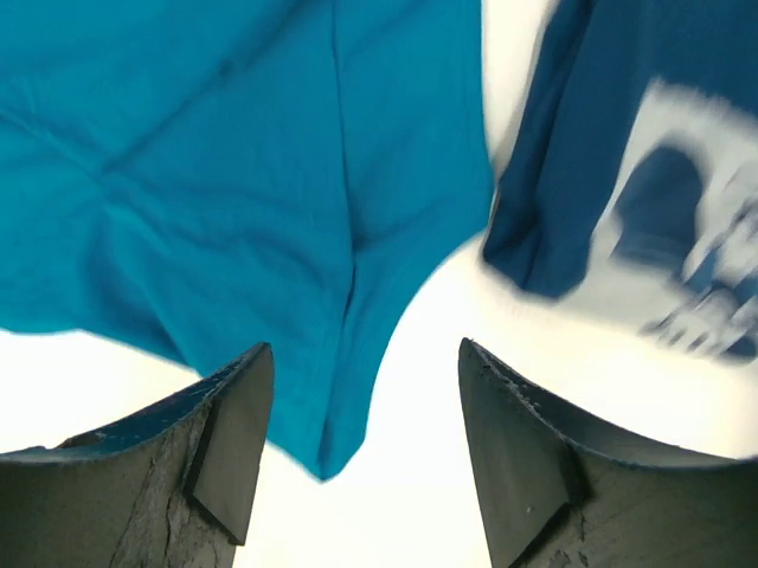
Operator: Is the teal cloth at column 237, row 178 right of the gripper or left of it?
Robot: left
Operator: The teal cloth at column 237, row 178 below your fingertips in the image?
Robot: no
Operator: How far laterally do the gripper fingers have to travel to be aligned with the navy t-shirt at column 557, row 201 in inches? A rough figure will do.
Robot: right by 4 inches
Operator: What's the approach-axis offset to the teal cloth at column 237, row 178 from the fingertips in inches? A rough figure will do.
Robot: 5 inches
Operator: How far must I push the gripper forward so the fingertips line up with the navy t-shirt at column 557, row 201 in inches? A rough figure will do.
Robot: 4 inches
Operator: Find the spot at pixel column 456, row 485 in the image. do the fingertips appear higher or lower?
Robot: higher
